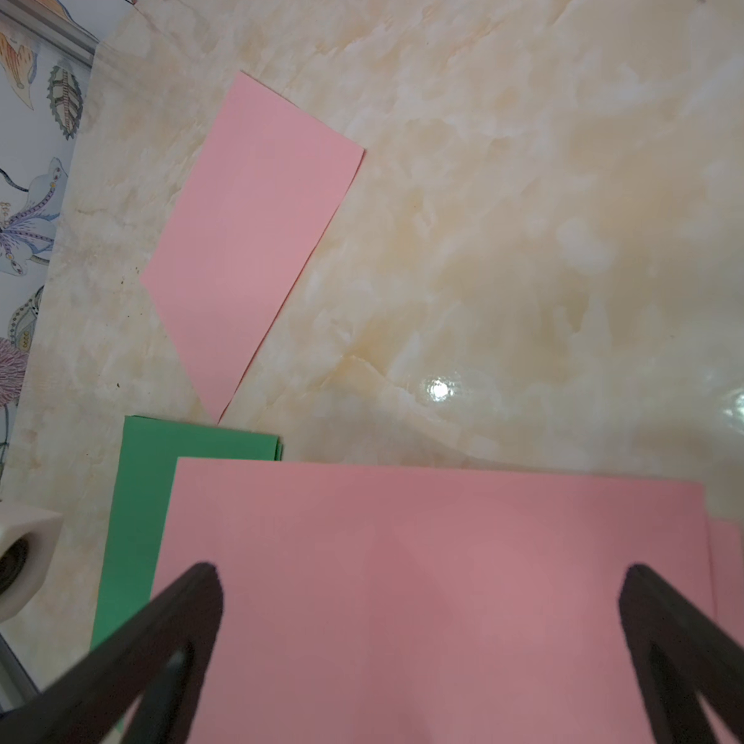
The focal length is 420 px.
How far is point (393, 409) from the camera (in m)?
0.196
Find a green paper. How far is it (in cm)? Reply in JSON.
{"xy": [155, 442], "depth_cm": 30.6}
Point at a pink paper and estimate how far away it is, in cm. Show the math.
Position in the image: (266, 187)
Endpoints: (174, 344), (304, 112)
Size in the image = √((304 − 174)² + (344 − 112)²) = 266 px
Actual size ≈ 18.7 cm
Distance = focal length × actual size ÷ size in the image = 420 × 18.7 ÷ 266 = 29.5 cm
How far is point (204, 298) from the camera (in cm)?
30.8
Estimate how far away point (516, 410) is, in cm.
16.3
